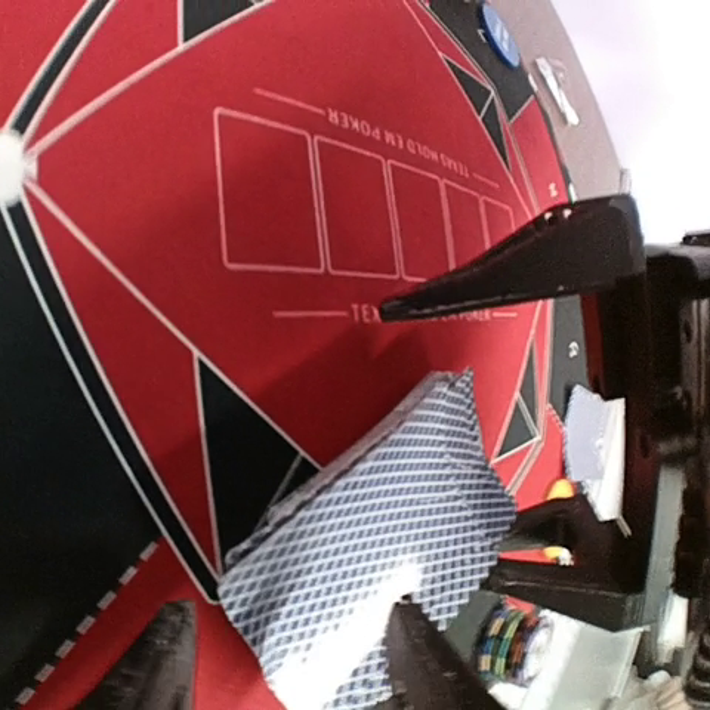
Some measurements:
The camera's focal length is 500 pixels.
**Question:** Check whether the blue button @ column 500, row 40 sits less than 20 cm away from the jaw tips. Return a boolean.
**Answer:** false

